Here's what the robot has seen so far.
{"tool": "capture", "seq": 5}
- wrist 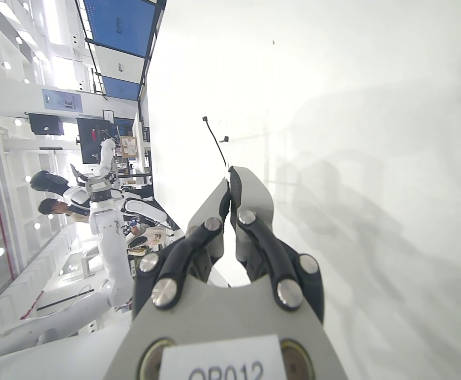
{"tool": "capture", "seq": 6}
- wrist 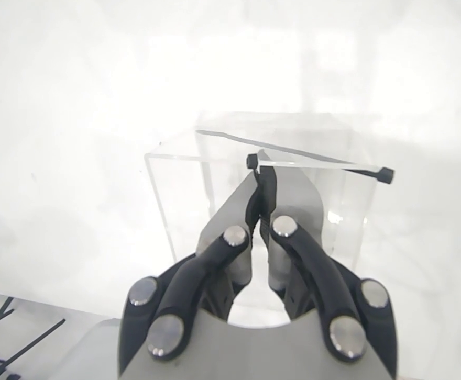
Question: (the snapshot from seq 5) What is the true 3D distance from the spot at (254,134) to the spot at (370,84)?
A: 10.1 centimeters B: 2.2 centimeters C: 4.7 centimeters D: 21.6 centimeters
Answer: A: 10.1 centimeters

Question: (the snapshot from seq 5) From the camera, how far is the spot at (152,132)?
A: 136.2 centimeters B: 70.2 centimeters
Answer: B: 70.2 centimeters

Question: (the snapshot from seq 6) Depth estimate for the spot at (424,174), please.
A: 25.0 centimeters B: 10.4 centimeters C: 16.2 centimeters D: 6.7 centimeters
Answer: B: 10.4 centimeters

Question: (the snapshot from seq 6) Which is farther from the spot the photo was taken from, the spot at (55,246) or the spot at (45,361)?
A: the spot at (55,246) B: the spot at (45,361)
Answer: B: the spot at (45,361)

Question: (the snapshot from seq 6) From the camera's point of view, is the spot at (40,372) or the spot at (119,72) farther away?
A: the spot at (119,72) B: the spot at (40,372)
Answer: B: the spot at (40,372)

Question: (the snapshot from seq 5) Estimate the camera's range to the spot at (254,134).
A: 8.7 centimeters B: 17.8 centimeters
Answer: B: 17.8 centimeters

